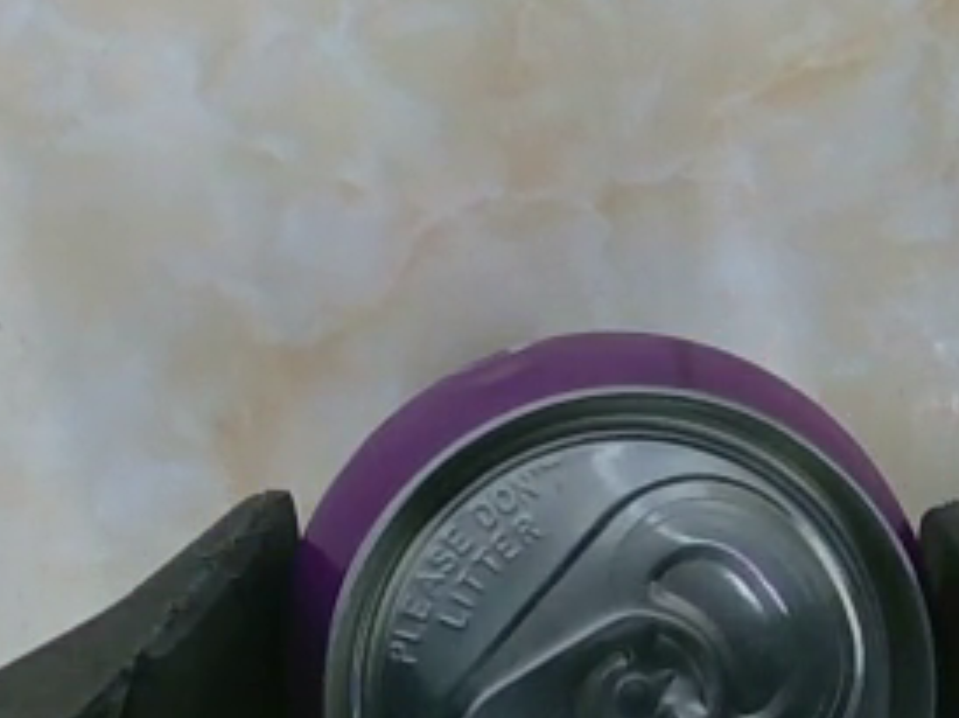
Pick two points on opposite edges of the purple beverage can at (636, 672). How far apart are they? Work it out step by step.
Real size ≈ 5.9 cm
Edge pixels: (292, 672), (932, 672)
Size in the image = 932 − 292 = 640 px
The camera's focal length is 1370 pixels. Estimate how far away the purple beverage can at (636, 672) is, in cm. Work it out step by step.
Depth = focal length × real size ÷ size in the image = 1370 × 5.9 ÷ 640 = 12.6 cm
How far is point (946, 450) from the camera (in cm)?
25.1
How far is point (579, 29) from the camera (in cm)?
24.2
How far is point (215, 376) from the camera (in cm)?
23.4
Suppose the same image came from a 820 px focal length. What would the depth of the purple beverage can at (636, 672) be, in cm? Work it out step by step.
Depth = focal length × real size ÷ size in the image = 820 × 5.9 ÷ 640 = 7.6 cm
